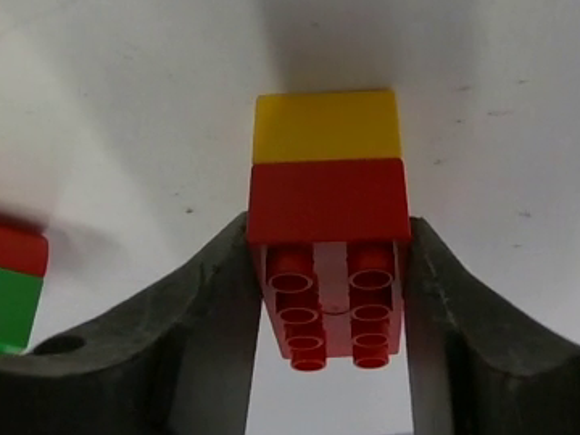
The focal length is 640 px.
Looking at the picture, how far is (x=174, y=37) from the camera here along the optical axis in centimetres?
12.8

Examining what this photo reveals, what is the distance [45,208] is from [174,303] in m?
0.10

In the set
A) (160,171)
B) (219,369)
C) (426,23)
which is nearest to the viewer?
(219,369)

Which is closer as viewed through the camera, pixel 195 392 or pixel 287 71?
pixel 195 392

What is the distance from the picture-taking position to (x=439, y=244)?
0.394 ft

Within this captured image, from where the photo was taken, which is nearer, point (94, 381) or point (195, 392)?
point (94, 381)

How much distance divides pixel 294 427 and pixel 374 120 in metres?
0.29

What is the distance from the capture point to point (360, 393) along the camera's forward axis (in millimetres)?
337

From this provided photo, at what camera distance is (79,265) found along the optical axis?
8.24 inches

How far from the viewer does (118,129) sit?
15.2 cm

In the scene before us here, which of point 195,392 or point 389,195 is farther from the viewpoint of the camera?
point 389,195

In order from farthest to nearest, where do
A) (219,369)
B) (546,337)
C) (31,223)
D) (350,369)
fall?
1. (350,369)
2. (31,223)
3. (219,369)
4. (546,337)

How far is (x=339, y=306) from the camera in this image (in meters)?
0.14

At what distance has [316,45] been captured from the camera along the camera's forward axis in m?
0.13

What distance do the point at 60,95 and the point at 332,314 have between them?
0.255 feet

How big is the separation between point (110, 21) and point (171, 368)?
0.07 m

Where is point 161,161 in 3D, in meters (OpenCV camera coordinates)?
(-0.032, -0.014, 0.163)

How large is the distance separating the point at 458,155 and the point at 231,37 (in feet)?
0.23

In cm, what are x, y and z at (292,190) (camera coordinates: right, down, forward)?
(0.1, -0.5, 12.7)

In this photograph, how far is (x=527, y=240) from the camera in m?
0.20

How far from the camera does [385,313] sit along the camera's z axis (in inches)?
5.52

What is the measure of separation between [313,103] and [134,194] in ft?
0.20

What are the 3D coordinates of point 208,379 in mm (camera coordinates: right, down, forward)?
(-11, 23, 96)
